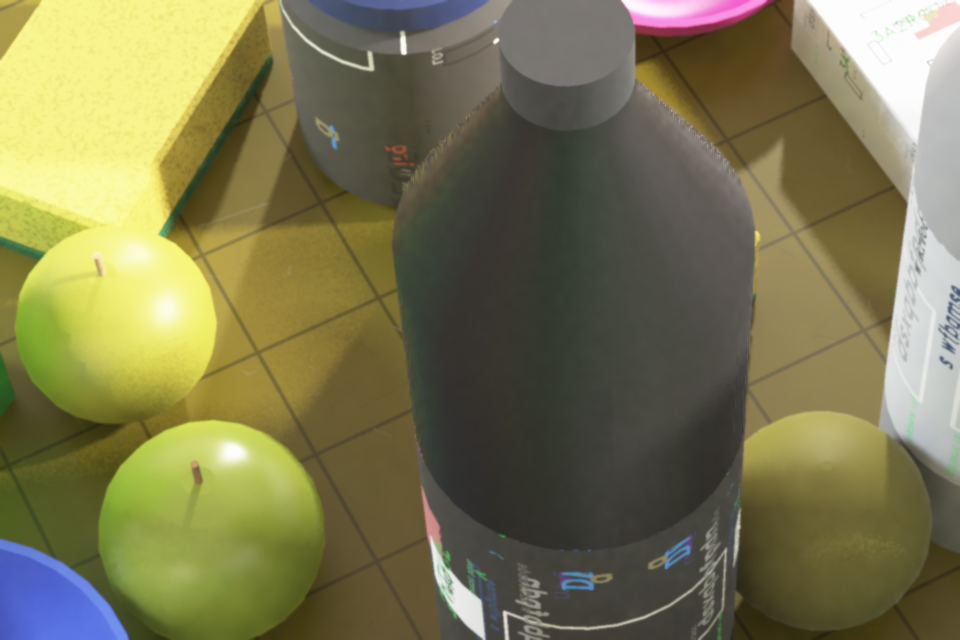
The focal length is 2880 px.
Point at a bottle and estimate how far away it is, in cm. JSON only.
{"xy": [577, 347], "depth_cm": 66.7}
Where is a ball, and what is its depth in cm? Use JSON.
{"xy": [829, 521], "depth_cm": 84.4}
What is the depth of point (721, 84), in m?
1.013
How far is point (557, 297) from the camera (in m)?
0.661
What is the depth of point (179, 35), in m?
0.988
